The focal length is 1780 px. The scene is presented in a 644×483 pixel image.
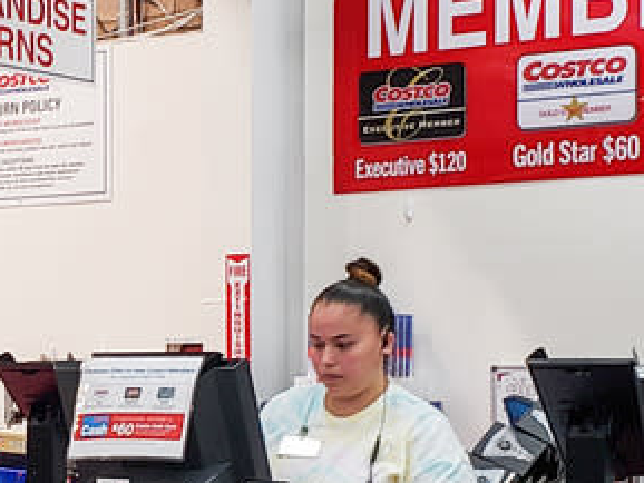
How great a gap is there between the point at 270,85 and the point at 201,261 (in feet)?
2.32

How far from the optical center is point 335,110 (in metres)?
6.40

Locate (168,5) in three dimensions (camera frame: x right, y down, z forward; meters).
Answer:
(-0.61, -0.94, 7.09)

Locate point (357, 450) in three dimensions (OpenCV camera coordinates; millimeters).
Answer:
(82, 484, 4115)

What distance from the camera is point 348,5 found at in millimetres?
6369

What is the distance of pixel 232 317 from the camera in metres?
6.43

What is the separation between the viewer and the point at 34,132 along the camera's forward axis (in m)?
7.02

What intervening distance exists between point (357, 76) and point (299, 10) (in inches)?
14.2

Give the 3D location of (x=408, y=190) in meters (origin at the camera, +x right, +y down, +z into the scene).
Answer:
(0.30, -0.18, 6.24)

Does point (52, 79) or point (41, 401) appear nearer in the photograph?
point (41, 401)

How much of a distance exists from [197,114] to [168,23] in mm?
643

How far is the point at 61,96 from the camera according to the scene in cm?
695

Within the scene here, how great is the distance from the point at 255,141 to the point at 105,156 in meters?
0.77

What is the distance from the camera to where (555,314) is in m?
5.93

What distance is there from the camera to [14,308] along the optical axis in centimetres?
702

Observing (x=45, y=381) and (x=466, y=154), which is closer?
(x=45, y=381)

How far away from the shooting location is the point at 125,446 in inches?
134

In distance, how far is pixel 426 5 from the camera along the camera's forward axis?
20.4 feet

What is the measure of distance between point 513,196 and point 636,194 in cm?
43

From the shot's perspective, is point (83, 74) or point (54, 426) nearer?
point (54, 426)

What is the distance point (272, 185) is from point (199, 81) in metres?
0.51
